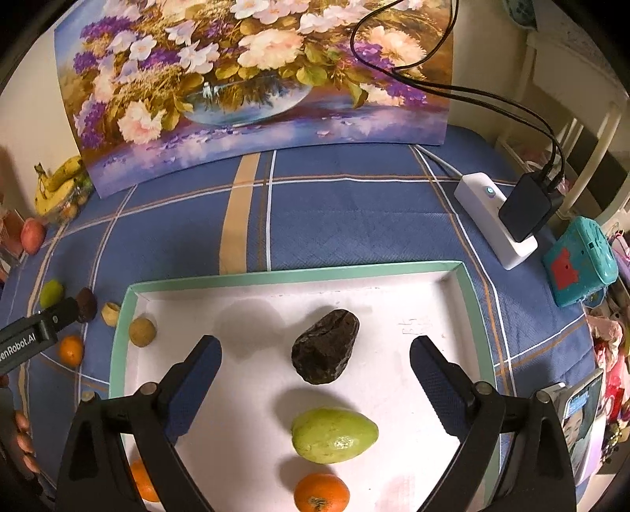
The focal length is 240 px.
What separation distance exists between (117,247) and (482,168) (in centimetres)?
51.9

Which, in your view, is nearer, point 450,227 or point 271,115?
point 450,227

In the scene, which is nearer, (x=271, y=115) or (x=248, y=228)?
(x=248, y=228)

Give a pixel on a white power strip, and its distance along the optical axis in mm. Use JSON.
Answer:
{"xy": [495, 221], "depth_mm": 194}

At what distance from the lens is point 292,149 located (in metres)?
0.295

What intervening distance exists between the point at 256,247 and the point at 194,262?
6.3cm

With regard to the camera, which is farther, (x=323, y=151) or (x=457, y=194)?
(x=323, y=151)

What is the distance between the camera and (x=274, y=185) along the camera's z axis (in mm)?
254

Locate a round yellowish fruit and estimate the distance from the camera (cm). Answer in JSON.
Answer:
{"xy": [142, 332], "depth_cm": 16.2}

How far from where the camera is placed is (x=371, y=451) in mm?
130

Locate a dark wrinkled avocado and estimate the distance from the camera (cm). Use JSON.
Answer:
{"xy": [325, 346], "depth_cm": 14.2}

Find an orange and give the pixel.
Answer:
(323, 492)

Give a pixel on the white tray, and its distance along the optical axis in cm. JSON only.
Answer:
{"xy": [298, 272], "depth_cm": 17.2}

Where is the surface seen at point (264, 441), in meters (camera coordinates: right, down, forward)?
(-0.035, 0.122, 0.137)

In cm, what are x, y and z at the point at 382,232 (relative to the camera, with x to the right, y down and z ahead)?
(6.4, -3.5, 21.7)

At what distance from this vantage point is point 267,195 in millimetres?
244

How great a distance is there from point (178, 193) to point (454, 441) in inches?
15.25

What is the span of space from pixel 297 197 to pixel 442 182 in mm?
181

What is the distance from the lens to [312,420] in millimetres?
120

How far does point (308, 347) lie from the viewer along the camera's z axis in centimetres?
14.3

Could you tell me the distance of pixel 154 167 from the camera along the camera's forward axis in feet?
0.930

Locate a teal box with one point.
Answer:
(579,268)

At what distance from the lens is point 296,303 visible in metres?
0.188
